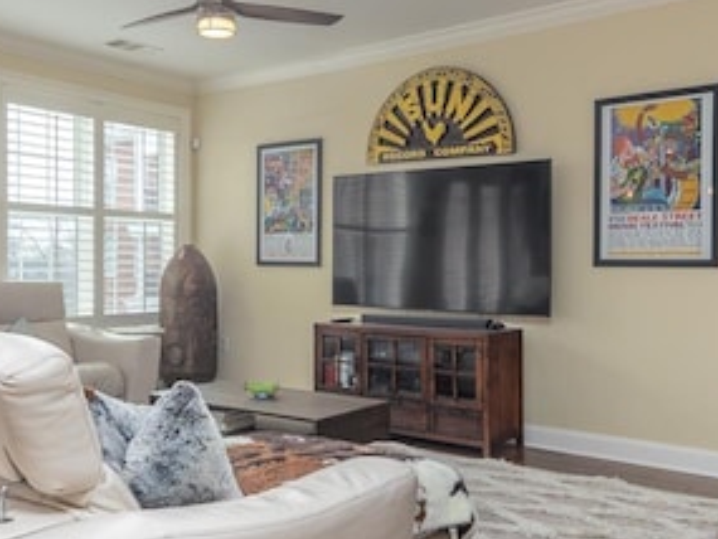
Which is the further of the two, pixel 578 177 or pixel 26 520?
pixel 578 177

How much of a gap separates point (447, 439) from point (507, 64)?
7.42 ft

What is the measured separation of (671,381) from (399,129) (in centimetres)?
235

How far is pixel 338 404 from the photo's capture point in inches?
158

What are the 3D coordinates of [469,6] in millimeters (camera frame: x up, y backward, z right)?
(1479, -4856, 626)

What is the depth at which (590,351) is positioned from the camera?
186 inches

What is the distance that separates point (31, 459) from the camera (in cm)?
139

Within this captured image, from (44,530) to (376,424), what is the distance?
9.01 ft

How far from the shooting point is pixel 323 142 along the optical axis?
5.99m

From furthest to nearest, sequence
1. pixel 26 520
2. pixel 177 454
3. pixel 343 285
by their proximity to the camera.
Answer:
pixel 343 285 > pixel 177 454 > pixel 26 520

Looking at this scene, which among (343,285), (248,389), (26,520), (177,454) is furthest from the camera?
(343,285)

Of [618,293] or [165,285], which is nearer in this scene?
[618,293]

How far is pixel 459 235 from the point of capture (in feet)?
16.7

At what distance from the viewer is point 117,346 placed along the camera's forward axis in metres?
4.87

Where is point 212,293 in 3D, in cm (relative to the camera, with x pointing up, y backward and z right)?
(-19, -624, -110)

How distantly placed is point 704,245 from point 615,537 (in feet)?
5.94

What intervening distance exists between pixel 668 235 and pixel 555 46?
129cm

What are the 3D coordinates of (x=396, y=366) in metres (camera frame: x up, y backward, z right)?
(-0.60, -5.02, 0.23)

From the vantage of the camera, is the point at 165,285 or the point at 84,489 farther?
the point at 165,285

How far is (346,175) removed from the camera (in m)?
5.81

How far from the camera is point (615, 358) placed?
464 cm

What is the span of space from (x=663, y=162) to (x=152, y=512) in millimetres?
3764

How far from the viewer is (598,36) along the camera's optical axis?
187 inches
